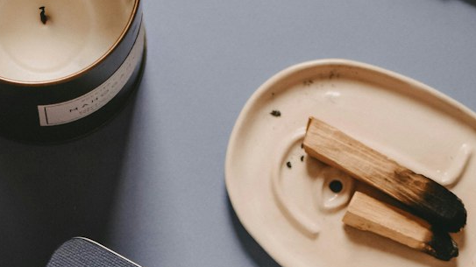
- Depth of the black candle tin from the viewer?
- 0.505m.
- Tell me how far into the scene the charred wood stick near (385, 175) sits, measured from the camera.
- 0.554m.
- Any idea how far the charred wood stick near (385, 175) is from the open candle container near (38, 10)?
- 0.152m.
- Range to the oval ceramic tray?
- 0.566m.
- What distance is the open candle container from the camera at?
- 0.534m.
- Estimate depth: the surface at (102, 141).
- 0.568m.
